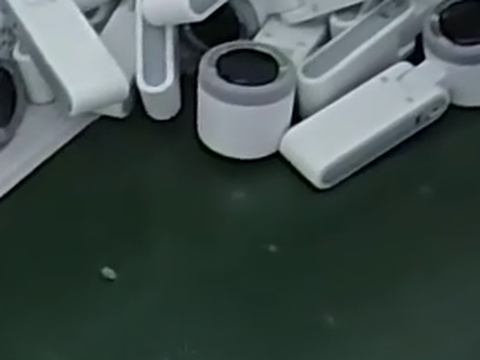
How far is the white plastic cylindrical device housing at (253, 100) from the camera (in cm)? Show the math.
Edges: (246, 39), (246, 160)
True span ≈ 7.4 cm
Apparent span = 160 − 39 = 121 px
Focal length ≈ 1000 px
Distance = focal length × true span / apparent span = 1000 × 7.4 / 121 = 61.2 cm
